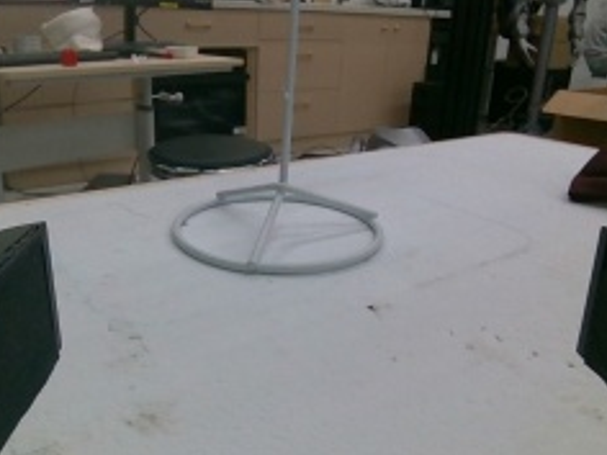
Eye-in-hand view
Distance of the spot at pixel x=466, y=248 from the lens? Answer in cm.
36.2 cm
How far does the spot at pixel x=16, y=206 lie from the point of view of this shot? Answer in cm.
39.0 cm
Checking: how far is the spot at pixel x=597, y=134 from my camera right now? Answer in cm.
218.7 cm
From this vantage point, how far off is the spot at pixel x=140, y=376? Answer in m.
0.218 m
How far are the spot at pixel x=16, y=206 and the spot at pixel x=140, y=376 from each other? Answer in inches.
9.3 in
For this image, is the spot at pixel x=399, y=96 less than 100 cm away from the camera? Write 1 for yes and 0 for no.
0
